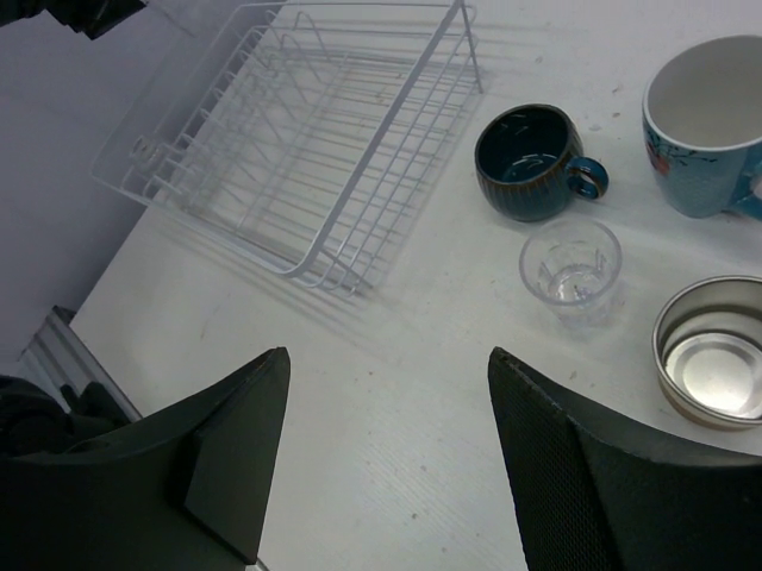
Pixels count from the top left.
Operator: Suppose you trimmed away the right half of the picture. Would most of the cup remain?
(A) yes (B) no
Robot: B
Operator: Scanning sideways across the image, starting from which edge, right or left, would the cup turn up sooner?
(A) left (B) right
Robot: B
